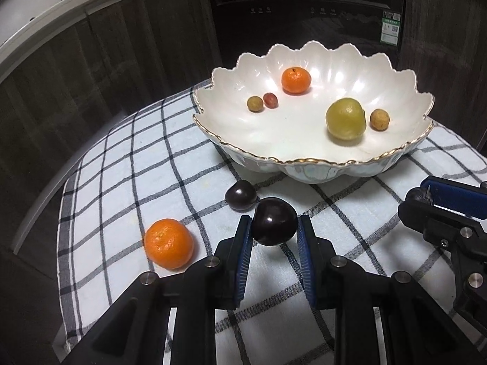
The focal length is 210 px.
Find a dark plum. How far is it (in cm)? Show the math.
Position in the image: (274, 221)
Endpoints: (269, 246), (281, 199)
Size in pixels = √((281 - 269)² + (246 - 199)²) = 49 px
True size ≈ 2.8 cm
Distance = focal length × true size / size in pixels = 210 × 2.8 / 49 = 12.0 cm
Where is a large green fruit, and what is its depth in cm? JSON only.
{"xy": [346, 118], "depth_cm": 21.1}
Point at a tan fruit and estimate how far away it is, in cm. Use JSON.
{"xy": [379, 119], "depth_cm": 23.2}
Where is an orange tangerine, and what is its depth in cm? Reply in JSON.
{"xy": [168, 243], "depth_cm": 14.8}
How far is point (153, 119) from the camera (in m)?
0.333
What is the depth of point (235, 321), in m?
0.130
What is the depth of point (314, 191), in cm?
20.9
